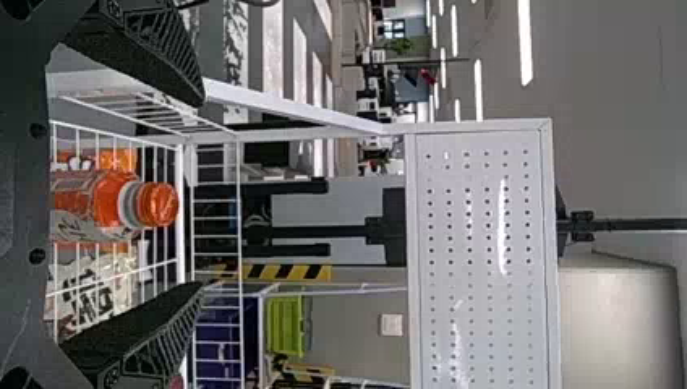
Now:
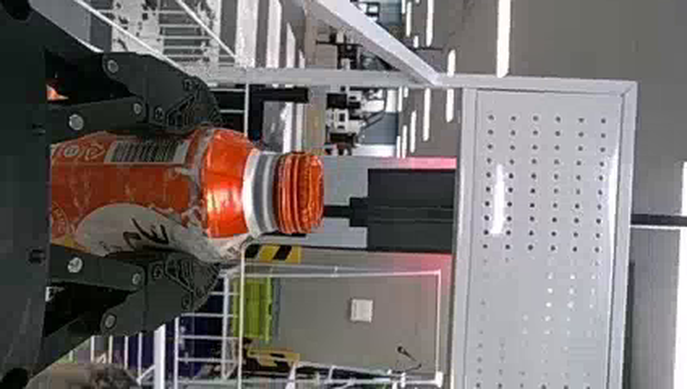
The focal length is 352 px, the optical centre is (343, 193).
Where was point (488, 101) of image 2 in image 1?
[425, 143]
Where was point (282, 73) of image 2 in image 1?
[262, 134]
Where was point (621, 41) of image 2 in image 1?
[643, 39]
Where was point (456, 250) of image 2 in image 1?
[407, 266]
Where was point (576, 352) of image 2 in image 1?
[518, 351]
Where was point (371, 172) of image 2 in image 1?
[388, 191]
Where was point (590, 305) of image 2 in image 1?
[527, 309]
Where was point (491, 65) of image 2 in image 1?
[516, 71]
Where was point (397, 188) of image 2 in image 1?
hidden
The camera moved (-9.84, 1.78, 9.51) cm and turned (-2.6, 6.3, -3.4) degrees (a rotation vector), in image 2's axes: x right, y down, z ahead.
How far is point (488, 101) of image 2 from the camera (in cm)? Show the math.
Same point in image 1: (425, 143)
Lens distortion: small
Without the rotation = (425, 143) rotated by (2.6, -6.3, 3.4) degrees = (389, 132)
Disparity in x = 389 - 488 = -99 px
Pixels from centre = 389 - 343 = 46 px
Depth = (focal length * move right - pixels from centre * move ahead) / disparity = (352 * (-9.84) - 46 * 9.51) / (-99) = (-3463.68 - 437.46) / (-99) = -3901.14 / (-99) = 39.4 cm
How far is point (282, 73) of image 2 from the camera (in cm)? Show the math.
Same point in image 1: (262, 134)
Lens distortion: small
Without the rotation = (262, 134) rotated by (2.6, -6.3, 3.4) degrees = (223, 109)
Disparity in x = 223 - 282 = -59 px
Pixels from centre = 223 - 343 = -120 px
Depth = (focal length * move right - pixels from centre * move ahead) / disparity = (352 * (-9.84) - (-120) * 9.51) / (-59) = (-3463.68 - (-1141.2)) / (-59) = -2322.48 / (-59) = 39.4 cm
